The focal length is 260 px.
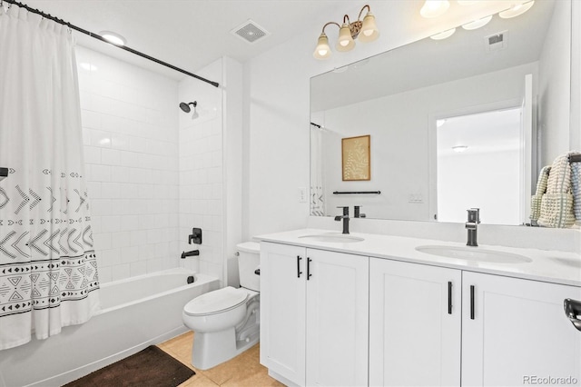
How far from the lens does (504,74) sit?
1.35 m

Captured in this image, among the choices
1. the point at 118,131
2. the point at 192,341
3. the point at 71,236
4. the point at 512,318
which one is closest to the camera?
the point at 512,318

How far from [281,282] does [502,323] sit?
3.33 ft

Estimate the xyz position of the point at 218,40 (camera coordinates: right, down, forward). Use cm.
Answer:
(-62, -132, 226)

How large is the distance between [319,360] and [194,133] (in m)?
2.43

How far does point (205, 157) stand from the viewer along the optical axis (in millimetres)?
2721

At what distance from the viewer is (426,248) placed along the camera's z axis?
136 cm

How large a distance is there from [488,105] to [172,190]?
290 cm

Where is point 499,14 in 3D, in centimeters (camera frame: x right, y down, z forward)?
(107, -91, 135)

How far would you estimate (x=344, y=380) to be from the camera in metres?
1.28

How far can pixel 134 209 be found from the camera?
268cm

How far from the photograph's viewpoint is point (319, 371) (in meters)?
1.38

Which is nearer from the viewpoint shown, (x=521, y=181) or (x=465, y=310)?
(x=465, y=310)

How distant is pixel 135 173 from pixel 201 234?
93 cm

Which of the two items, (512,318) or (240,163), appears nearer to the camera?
(512,318)

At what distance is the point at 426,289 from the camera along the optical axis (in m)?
1.06

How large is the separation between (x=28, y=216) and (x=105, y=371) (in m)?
1.14

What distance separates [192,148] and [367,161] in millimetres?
1950

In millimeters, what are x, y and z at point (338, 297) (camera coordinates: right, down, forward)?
(238, 518, 1311)

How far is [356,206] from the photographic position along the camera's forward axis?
6.08 feet

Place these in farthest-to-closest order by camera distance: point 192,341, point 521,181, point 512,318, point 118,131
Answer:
point 118,131, point 192,341, point 521,181, point 512,318

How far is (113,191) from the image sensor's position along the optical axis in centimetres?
254
